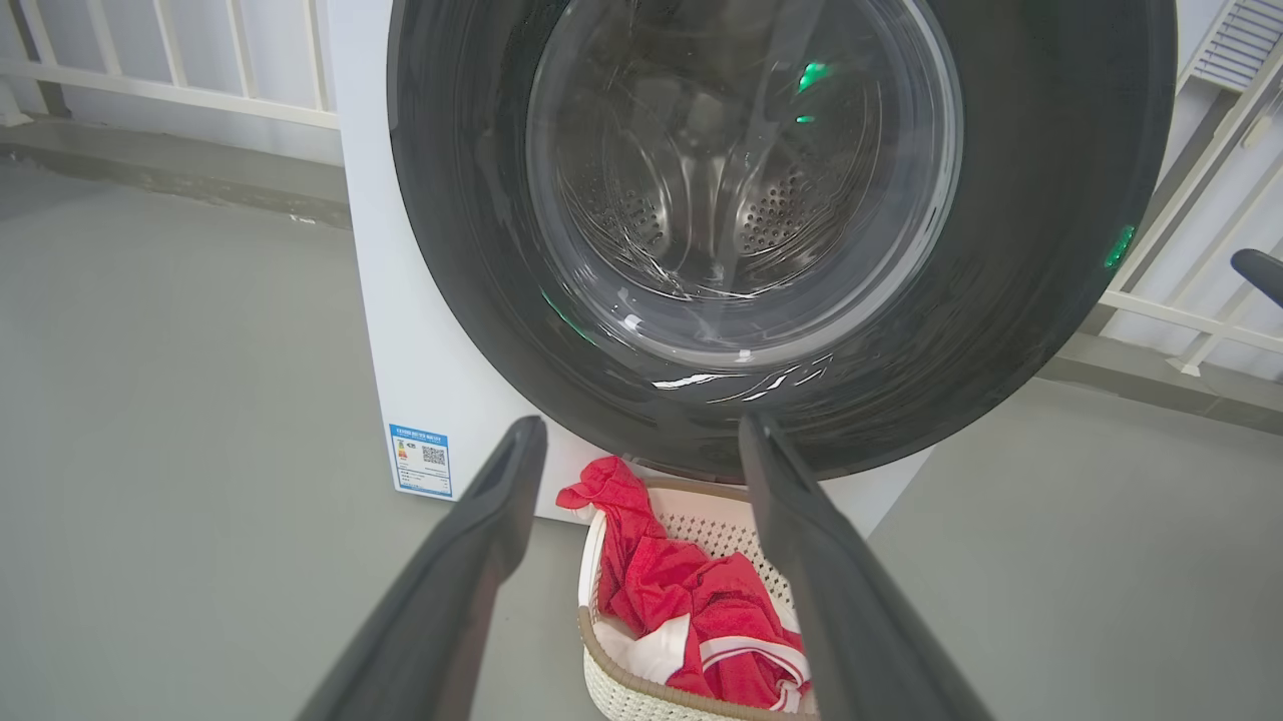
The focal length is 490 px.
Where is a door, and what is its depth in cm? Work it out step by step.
Pixel: (1053, 250)
Edges: (417, 241), (1129, 241)
Size in the image = 1129 - 417 = 712 px
Real size ≈ 50.0 cm
Distance from the camera = focal length · real size / size in the image = 490 · 50.0 / 712 = 34.4 cm
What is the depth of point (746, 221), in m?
0.436
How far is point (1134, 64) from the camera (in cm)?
25.4
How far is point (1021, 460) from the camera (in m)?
1.019
